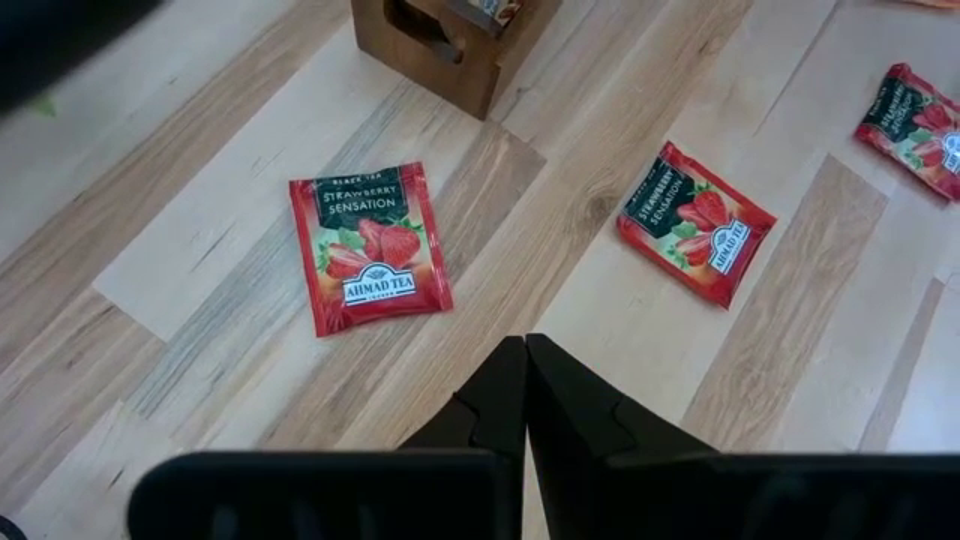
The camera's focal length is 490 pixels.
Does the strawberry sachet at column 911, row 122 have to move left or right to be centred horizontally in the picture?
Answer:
left
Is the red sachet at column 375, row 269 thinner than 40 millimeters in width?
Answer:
no
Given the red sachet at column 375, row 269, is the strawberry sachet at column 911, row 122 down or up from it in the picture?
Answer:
up
